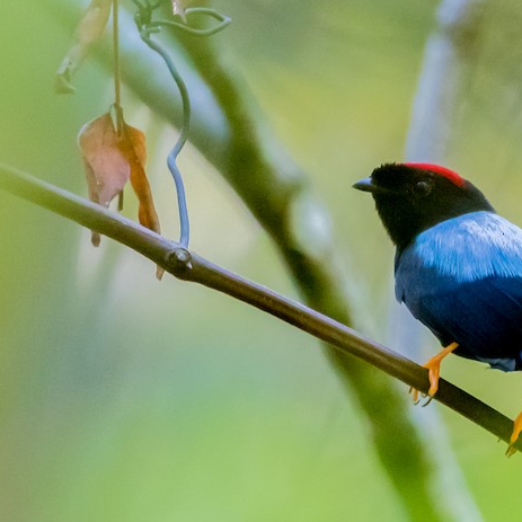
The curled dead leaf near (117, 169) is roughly 0.018m across.
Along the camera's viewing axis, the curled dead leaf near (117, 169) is 0.436m out.
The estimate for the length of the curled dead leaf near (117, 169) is 0.047m.
